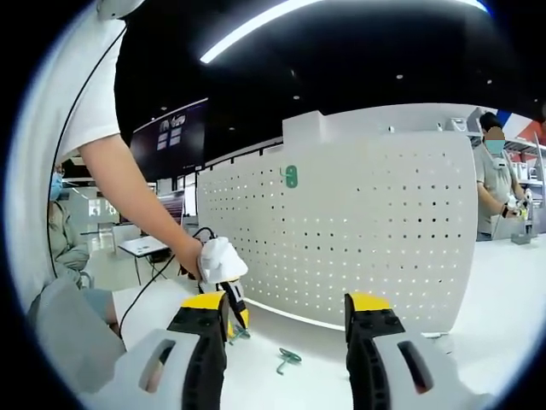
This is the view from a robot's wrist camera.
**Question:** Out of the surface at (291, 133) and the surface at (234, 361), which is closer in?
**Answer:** The surface at (234, 361)

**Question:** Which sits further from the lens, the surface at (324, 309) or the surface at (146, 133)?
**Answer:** The surface at (146, 133)

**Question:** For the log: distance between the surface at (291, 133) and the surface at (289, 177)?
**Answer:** About 2.936 metres

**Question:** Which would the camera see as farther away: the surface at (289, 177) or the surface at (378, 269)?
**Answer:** The surface at (289, 177)

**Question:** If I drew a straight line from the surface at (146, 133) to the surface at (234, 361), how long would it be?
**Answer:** About 1.088 metres

